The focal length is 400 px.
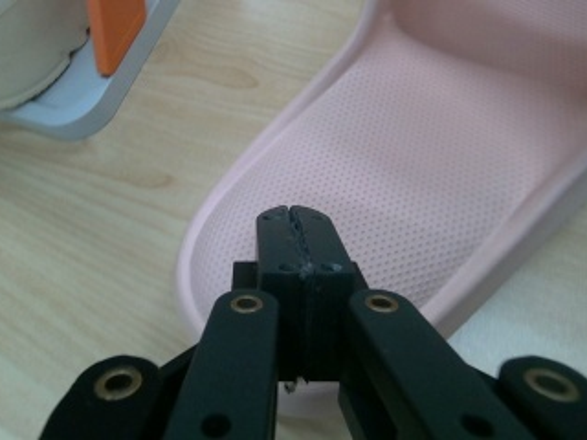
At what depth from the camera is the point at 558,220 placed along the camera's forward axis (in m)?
0.144

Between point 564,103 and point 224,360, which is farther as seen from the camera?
point 564,103

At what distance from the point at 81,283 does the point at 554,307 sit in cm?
17.2

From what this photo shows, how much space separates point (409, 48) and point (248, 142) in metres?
0.080

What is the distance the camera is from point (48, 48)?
17.0 centimetres

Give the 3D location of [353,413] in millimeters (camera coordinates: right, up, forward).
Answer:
(11, -35, 73)

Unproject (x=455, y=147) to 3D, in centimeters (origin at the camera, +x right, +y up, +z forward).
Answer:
(5.8, 2.6, 14.9)

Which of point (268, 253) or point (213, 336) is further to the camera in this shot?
point (268, 253)

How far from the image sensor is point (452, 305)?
0.112 meters

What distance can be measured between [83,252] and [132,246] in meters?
0.023

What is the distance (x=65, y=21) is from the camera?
172 millimetres

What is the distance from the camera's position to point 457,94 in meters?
0.166

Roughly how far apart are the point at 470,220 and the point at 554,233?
37 millimetres

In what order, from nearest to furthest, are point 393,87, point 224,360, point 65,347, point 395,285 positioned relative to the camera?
point 224,360, point 395,285, point 65,347, point 393,87

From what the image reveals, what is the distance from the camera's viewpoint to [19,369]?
0.483ft

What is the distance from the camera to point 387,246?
0.126m

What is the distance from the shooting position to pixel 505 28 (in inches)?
6.65

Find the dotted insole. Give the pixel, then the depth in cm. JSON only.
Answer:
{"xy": [420, 184], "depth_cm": 14.0}
